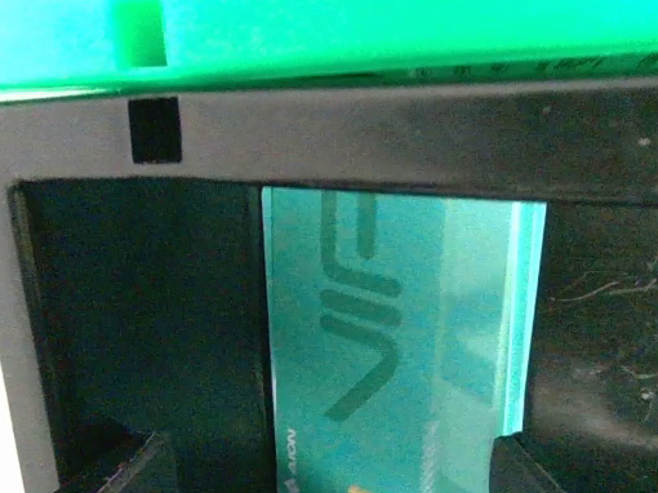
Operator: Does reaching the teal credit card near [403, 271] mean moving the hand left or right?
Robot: I'd say right.
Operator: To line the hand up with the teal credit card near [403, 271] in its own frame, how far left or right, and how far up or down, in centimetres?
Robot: Move 1.4 cm right and 2.2 cm up.
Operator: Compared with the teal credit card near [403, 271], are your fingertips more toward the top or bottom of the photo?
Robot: The fingertips are nearer the bottom of the photo than the teal credit card near [403, 271].
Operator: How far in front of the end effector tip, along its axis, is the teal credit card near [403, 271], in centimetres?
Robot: About 3.0 cm along the axis.
